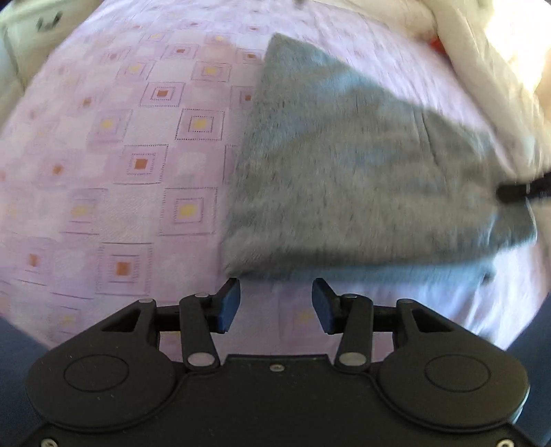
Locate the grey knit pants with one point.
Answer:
(344, 179)

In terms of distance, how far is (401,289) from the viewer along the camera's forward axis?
6.81 inches

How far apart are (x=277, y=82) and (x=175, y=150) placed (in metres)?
0.10

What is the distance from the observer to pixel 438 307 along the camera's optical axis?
184 millimetres

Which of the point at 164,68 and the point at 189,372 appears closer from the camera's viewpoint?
the point at 189,372

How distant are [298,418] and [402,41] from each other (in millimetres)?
750

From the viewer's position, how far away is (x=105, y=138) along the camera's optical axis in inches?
6.75

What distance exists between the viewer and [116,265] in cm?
14.3

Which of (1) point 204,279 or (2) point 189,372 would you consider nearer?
(2) point 189,372

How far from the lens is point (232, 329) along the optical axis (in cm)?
14.9

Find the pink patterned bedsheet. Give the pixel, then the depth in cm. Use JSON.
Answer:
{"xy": [120, 154], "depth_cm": 17.1}

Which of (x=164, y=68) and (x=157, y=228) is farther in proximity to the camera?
(x=164, y=68)

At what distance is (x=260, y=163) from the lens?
16.0cm

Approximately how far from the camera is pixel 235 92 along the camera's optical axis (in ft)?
0.75

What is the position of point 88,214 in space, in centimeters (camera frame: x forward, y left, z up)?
(14.8, 13.4, 0.8)

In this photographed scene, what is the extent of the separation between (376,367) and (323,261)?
0.09m

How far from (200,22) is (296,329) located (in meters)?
0.40

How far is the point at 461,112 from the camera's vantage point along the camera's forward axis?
1.330 feet

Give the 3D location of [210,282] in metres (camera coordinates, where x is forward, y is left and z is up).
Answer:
(0.158, 0.042, -0.036)
